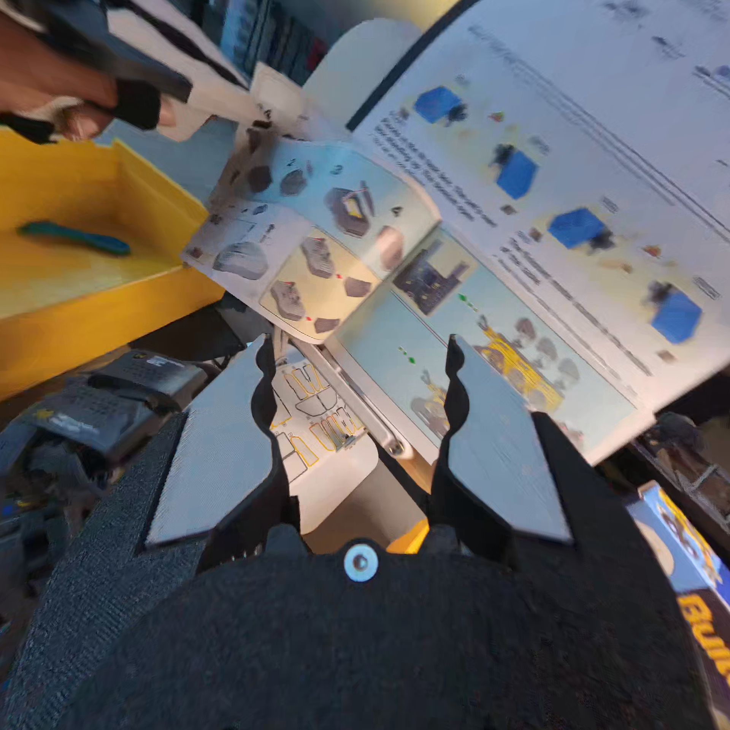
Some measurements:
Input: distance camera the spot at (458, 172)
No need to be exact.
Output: 22 cm
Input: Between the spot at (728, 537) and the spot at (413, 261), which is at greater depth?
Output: The spot at (728, 537)
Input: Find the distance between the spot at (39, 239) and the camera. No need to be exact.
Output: 35 cm
